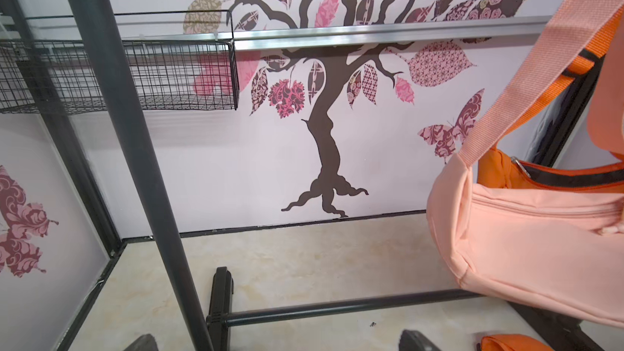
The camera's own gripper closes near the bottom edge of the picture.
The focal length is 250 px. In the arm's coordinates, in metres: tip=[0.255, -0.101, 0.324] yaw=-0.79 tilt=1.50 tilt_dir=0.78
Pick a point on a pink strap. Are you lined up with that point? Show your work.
Pink strap: at (534, 77)
Spot straight below the gripper: below the picture
Gap right in the picture ≈ 0.212 m
Gap up in the picture ≈ 0.167 m
Picture right, in the arm's axes = (cos(yaw), sin(yaw)) = (cos(-0.79), sin(-0.79)) = (0.704, -0.710)
Picture up, in the arm's axes = (-sin(yaw), cos(yaw)) = (0.710, 0.704)
Move = gap right × picture right + gap up × picture up = 0.212 × (0.704, -0.710) + 0.167 × (0.710, 0.704) = (0.268, -0.033) m
Goal = tip + move = (0.255, -0.101) + (0.268, -0.033) = (0.523, -0.134) m
Length of the move = √(0.268² + (-0.033)²) = 0.270 m
Lined up (within 0.02 m)? 0.270 ≥ 0.02, so no
